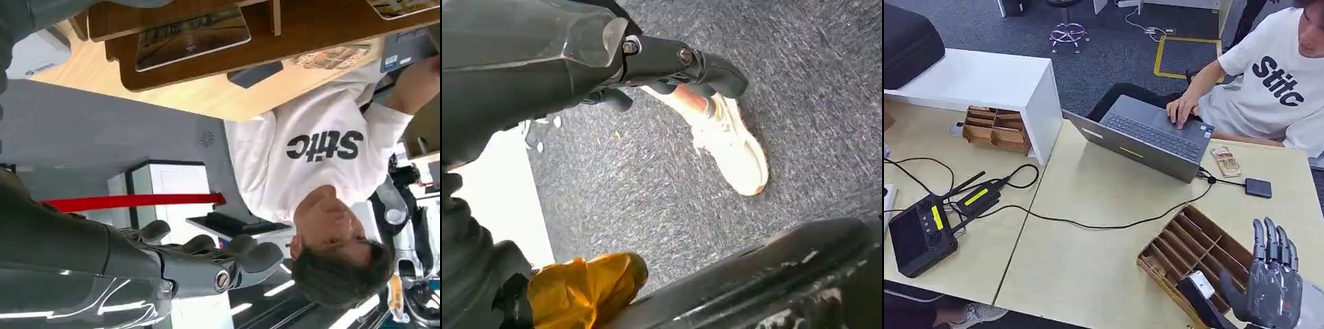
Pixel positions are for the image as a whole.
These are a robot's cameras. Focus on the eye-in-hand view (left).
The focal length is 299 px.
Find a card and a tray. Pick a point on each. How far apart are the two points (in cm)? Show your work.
Card: at (193, 37), depth ~ 14.6 cm
Tray: at (324, 26), depth ~ 17.2 cm
Gap across the image ~ 7.7 cm
Depth gap = 17.2 - 14.6 = 2.6 cm
Straight-line distance = sqrt(gap across the image**2 + depth gap**2) = sqrt(7.7**2 + 2.6**2) = 8.1 cm
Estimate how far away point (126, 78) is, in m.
0.184
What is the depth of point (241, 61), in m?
0.173
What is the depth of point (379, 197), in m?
1.647
